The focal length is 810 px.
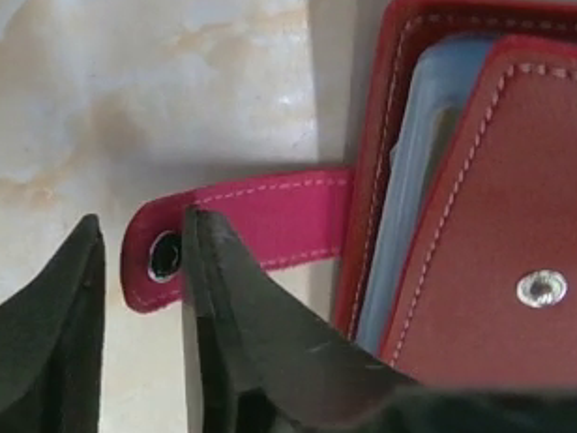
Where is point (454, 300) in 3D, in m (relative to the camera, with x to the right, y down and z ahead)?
(0.031, 0.016, 0.165)

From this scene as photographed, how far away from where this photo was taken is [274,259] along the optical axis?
17.8 cm

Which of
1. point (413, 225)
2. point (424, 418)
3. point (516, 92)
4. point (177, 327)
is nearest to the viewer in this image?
point (424, 418)

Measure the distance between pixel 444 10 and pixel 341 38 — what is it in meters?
0.02

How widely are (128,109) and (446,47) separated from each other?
5.9 centimetres

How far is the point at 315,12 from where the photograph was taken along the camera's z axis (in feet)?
0.51

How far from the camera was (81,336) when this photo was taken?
11.8 cm

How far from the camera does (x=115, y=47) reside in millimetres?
146

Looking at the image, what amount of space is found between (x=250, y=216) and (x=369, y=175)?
26 millimetres

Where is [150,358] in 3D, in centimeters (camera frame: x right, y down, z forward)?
(-3.1, 3.2, 18.4)

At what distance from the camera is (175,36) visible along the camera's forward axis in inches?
5.87

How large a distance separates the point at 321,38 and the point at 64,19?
0.05m

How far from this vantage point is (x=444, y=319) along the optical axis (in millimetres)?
169

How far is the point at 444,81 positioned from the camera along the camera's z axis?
0.14 metres

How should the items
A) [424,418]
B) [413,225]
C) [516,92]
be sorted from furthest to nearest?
[413,225] → [516,92] → [424,418]

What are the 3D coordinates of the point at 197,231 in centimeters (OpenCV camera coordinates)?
(-1.8, 0.3, 15.3)

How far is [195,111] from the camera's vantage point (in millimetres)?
158

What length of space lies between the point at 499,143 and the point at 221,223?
0.163 feet

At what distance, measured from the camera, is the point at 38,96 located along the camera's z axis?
146 millimetres

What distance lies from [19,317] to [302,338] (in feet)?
0.11

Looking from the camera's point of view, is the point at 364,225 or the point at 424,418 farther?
the point at 364,225

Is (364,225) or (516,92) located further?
(364,225)
